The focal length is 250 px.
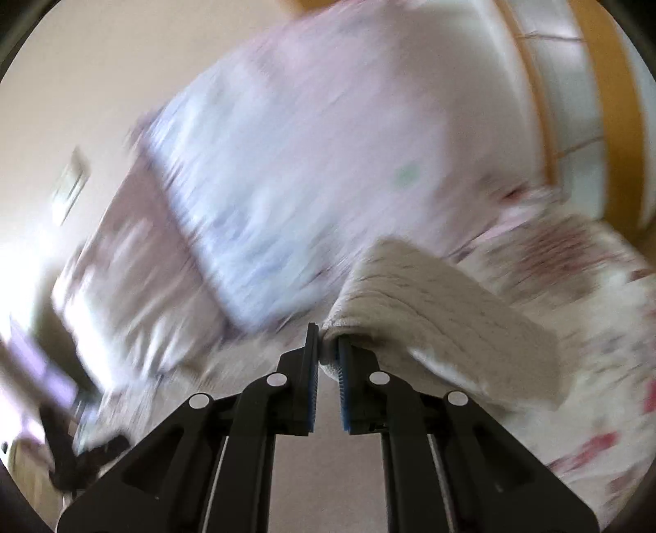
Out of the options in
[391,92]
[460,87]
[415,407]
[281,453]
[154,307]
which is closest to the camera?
[415,407]

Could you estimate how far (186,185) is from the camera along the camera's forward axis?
30.2cm

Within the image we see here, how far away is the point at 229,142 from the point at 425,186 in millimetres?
234

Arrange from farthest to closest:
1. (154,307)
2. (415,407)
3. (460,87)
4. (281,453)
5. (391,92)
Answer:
(154,307), (460,87), (391,92), (281,453), (415,407)

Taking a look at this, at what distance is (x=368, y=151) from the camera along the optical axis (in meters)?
0.249

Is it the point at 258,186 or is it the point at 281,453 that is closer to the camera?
the point at 281,453

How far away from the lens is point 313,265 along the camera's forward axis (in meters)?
0.315

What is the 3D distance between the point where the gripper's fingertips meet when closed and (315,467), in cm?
15.4

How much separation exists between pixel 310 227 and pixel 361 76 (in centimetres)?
18.7

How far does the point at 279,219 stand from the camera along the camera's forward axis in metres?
0.289

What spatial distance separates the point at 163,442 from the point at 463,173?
0.354 metres

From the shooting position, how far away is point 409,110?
0.760 feet

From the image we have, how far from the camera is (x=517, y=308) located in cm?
20.5

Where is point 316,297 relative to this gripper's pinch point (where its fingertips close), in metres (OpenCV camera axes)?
(-0.015, 0.006, 0.213)

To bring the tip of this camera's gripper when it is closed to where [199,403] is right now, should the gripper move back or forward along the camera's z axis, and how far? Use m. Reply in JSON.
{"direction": "back", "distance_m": 0.067}

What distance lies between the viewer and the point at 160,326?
34.8 centimetres

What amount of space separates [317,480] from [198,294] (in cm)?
31.4

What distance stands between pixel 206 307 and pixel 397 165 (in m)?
0.340

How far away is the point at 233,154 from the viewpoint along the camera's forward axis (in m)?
0.267

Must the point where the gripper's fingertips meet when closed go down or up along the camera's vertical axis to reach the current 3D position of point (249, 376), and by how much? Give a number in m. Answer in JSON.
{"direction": "down", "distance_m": 0.116}

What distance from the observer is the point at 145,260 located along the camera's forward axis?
327 millimetres

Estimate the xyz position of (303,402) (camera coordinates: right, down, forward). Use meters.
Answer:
(-0.007, 0.042, 0.070)

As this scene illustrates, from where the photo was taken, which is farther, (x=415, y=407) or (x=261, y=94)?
(x=261, y=94)

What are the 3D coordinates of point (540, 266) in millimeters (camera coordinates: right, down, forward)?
(254, 0, 222)

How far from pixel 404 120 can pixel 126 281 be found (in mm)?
462

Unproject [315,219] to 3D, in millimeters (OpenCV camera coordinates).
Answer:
(-13, -53, 285)
